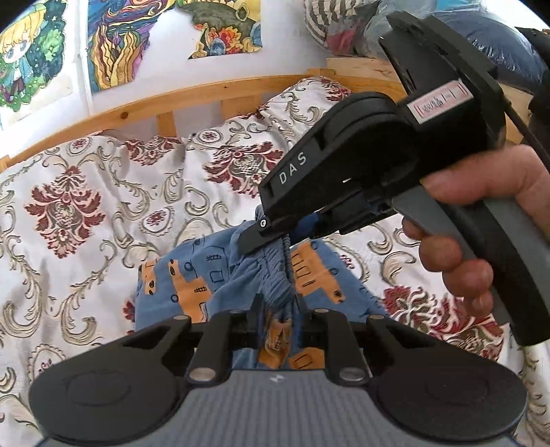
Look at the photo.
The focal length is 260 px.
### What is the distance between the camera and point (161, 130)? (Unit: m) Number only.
0.604

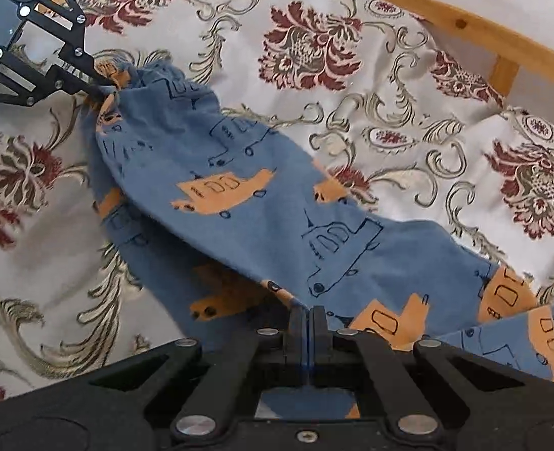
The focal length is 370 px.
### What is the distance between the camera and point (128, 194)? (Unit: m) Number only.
0.249

